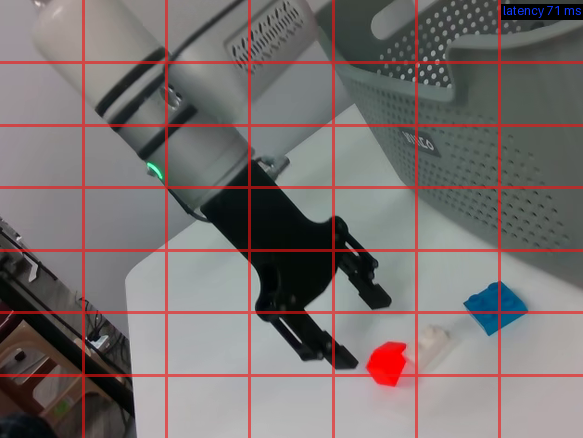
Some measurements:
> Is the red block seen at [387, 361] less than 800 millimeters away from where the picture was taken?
yes
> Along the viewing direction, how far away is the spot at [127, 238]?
844 millimeters
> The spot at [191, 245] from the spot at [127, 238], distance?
134 millimeters
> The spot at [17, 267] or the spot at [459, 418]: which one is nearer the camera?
the spot at [459, 418]
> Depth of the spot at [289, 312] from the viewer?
360 millimeters
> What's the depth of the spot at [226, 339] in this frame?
550 millimeters
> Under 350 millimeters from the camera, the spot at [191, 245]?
no
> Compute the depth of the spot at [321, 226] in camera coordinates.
376 millimeters
